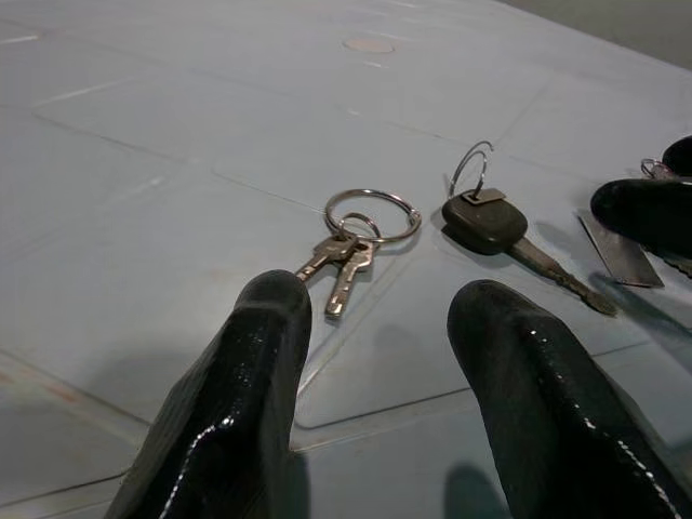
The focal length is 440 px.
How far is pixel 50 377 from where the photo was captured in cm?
11.3

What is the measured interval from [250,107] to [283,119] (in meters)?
0.03

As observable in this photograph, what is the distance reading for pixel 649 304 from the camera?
167 mm

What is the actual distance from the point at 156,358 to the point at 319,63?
0.957ft

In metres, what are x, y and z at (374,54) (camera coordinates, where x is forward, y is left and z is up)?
(0.387, -0.021, 0.182)

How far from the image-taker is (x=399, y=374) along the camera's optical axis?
12.8 cm

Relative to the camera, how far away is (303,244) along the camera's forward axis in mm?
167

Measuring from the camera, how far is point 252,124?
24.2 cm

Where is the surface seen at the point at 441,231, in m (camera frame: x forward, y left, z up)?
(0.185, -0.038, 0.012)

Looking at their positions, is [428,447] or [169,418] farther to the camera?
[428,447]

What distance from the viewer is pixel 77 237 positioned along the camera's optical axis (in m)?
0.15

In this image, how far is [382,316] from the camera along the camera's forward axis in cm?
14.4

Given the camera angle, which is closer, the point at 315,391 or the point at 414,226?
the point at 315,391

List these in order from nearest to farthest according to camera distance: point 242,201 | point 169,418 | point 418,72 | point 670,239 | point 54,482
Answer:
1. point 169,418
2. point 54,482
3. point 670,239
4. point 242,201
5. point 418,72

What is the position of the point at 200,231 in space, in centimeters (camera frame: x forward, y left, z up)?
(16.6, 5.7, 1.1)

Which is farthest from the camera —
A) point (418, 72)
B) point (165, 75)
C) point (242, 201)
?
point (418, 72)

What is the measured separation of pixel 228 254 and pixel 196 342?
1.56 inches

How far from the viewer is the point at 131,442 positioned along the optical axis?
0.10 metres

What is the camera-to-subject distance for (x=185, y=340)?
0.13 metres

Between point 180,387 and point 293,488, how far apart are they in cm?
4.7

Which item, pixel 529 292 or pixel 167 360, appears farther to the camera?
pixel 529 292

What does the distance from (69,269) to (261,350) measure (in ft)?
0.36

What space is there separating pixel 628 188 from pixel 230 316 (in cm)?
15.4
